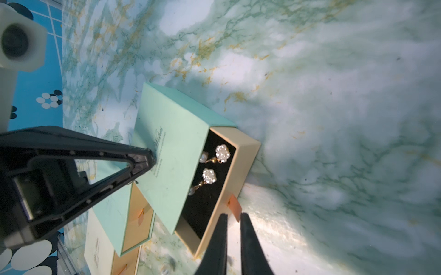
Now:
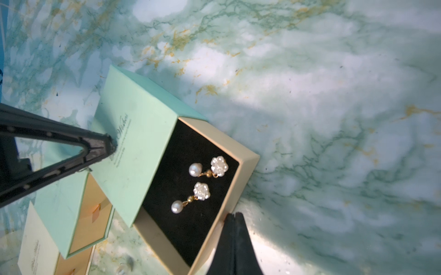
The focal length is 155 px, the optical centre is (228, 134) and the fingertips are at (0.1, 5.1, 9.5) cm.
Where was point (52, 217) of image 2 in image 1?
[107, 219]
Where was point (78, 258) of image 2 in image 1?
[129, 255]
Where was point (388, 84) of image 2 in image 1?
out of view
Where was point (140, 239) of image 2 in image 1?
[180, 242]
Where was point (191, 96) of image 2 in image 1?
[219, 104]
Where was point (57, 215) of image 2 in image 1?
[110, 218]
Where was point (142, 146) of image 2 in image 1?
[177, 158]
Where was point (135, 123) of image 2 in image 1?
[169, 135]
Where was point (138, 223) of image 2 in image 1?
[178, 229]
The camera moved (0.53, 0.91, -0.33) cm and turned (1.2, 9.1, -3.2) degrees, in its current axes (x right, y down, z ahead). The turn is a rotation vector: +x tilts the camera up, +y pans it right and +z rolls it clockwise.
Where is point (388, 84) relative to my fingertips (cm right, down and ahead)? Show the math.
Same point in image 1: out of view, so can't triangulate
Depth by eye ≈ 8.6 cm
Right of the camera ≈ 8.9 cm
Down from the camera ≈ -2.6 cm
From the fingertips = (right, down, depth) − fingertips = (8.9, -2.6, 8.6) − (0.1, 5.1, 9.5) = (8.8, -7.7, -0.9) cm
Between the fingers? no
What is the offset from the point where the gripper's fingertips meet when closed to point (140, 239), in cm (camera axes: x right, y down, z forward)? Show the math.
Same point in image 1: (180, 242)
Lens distortion: small
Corrected for the turn = (180, 242) rotated by (-1.2, -9.1, 3.2) degrees = (144, 251)
Parallax in y = 251 − 239 = 12 px
Pixels from centre = 251 − 134 = 117 px
Depth = (focal length × move down − pixels from centre × move ahead) / parallax = (155 × 0.91 − 117 × (-0.33)) / 12 = (141.05 − (-38.61)) / 12 = 179.66 / 12 = 15.0 cm
Right of the camera ≈ -8.6 cm
Down from the camera ≈ 9.6 cm
From the fingertips = (right, down, depth) − fingertips = (-8.6, 9.6, 15.0) − (0.1, 5.1, 9.5) = (-8.7, 4.5, 5.5) cm
Between the fingers? no
